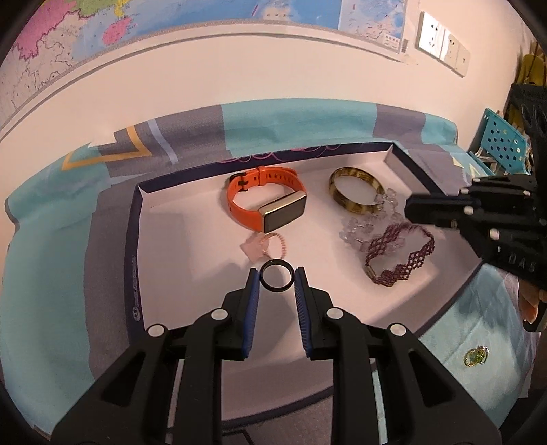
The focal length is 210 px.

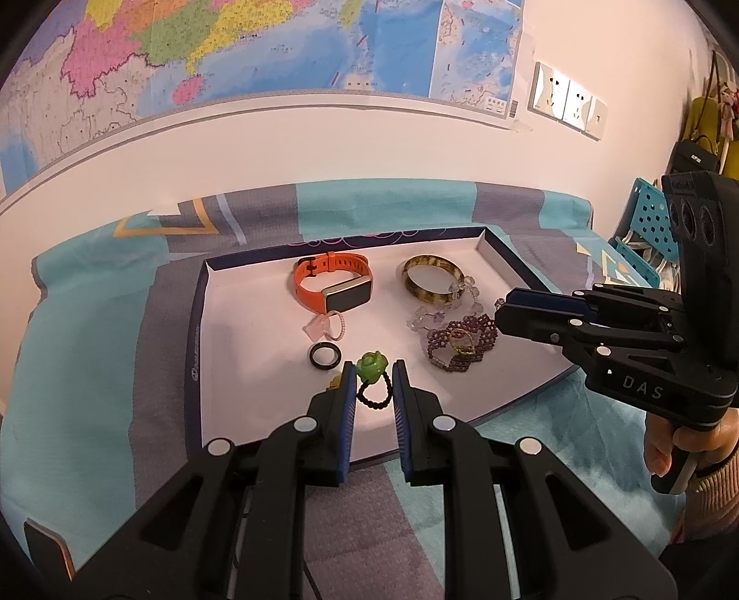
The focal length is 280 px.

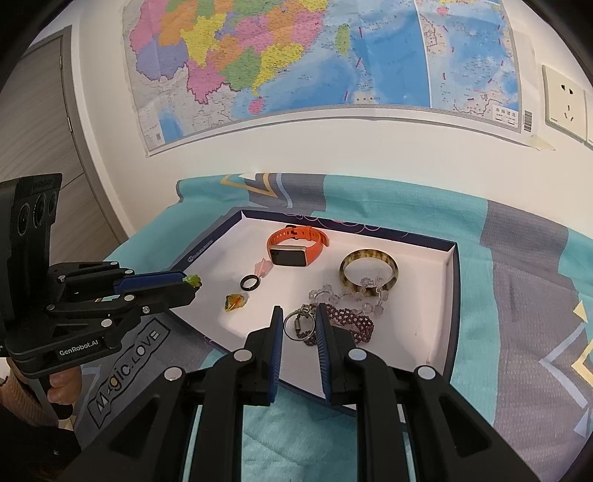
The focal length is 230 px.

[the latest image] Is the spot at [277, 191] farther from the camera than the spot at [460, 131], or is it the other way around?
The spot at [277, 191]
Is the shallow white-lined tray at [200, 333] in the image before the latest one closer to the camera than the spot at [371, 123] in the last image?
Yes
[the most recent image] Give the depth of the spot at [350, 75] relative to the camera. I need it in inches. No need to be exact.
About 9 in
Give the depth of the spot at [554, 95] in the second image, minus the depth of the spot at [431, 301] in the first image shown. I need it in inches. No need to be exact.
7 in
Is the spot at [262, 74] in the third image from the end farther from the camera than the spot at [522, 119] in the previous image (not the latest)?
No
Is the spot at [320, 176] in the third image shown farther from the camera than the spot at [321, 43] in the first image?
Yes
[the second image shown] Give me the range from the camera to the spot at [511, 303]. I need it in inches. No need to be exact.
About 6 in
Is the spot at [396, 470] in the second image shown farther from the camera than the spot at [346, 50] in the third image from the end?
No
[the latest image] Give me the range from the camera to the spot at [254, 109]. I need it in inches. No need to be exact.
About 13 in
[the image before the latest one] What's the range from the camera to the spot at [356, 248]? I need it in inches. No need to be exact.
About 10 in
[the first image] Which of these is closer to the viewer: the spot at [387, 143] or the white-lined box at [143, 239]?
The white-lined box at [143, 239]
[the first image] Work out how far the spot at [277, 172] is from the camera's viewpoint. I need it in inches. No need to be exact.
About 8 in
